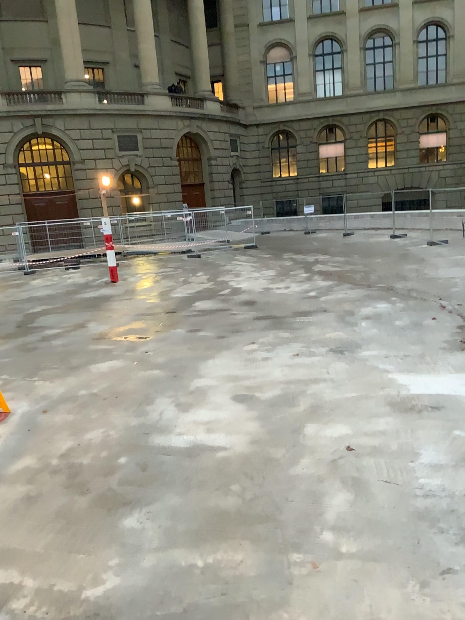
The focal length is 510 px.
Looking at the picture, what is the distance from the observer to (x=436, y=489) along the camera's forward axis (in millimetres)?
3623

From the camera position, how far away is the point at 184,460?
430cm

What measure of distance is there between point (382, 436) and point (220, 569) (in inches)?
75.6

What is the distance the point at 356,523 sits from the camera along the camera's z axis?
3357mm

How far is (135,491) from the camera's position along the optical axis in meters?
3.94

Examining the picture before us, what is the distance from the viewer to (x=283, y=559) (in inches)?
123

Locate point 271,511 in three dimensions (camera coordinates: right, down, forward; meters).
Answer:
(0.28, 1.45, 3.58)

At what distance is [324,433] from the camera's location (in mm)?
4504

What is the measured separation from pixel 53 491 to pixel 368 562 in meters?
2.42

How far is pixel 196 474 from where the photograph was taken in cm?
408

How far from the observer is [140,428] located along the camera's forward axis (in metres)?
4.91

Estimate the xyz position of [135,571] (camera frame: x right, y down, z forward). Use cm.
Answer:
(-58, 163, 312)

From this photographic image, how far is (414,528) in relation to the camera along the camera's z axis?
10.7 feet

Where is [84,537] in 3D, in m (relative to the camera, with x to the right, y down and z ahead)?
(-0.99, 1.58, 3.47)
